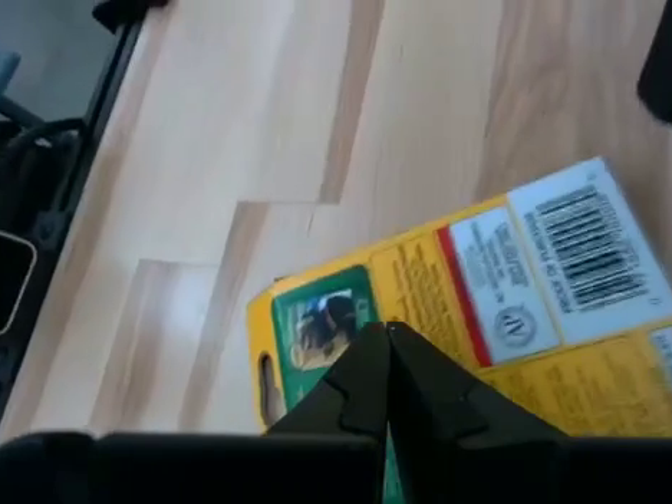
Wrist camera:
**Question:** How far is the fingertip position from the box near [527, 282] in centimetres?
**Answer:** 3.6 cm

